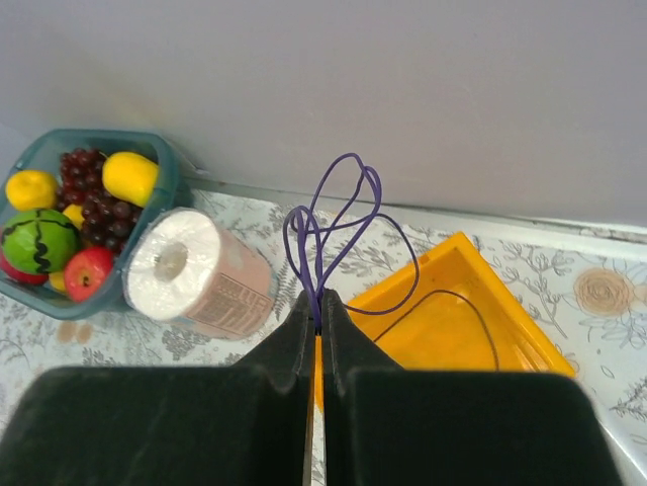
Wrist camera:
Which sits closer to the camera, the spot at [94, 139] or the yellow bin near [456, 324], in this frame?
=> yellow bin near [456, 324]
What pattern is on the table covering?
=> Flowers and leafy sprigs
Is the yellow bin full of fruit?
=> No, there is no fruit in the yellow bin.
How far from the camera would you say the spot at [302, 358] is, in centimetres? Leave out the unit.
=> 8.3
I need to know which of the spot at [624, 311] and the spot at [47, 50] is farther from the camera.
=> spot at [47, 50]
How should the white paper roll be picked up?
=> Grip it gently around its sides so the soft paper isn't crushed.
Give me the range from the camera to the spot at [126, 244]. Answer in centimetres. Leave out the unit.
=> 44.1
